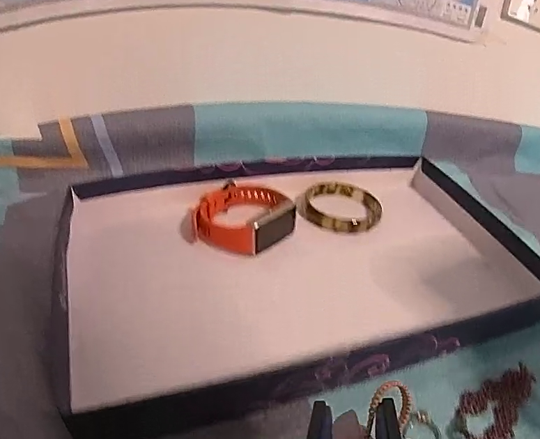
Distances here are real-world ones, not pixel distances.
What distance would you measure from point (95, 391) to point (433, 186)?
1.010 feet

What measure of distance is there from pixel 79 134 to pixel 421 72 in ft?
1.16

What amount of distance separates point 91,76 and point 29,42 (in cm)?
7.0

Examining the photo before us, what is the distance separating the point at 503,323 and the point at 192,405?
0.18 meters

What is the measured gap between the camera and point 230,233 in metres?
0.27

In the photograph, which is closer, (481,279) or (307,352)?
(307,352)

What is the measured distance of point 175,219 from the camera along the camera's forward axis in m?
0.30

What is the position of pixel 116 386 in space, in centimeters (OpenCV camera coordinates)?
(-7.6, 7.4, 18.3)

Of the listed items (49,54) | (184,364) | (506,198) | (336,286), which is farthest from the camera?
(506,198)

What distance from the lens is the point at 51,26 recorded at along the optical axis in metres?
0.31

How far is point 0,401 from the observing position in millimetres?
169

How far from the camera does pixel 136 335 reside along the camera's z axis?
8.30 inches

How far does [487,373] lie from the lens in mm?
203

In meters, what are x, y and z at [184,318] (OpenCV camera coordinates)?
(-0.047, 0.051, 0.223)

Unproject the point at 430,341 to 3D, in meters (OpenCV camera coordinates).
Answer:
(0.079, 0.059, 0.195)

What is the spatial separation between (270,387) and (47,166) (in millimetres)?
297

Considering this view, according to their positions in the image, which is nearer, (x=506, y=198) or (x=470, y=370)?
(x=470, y=370)

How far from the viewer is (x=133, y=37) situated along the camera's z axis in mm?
340

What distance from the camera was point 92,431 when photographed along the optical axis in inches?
5.76

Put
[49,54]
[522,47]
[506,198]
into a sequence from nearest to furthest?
1. [49,54]
2. [506,198]
3. [522,47]

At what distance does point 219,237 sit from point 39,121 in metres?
0.22

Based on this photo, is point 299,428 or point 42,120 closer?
point 299,428

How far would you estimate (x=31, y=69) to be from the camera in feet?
1.05
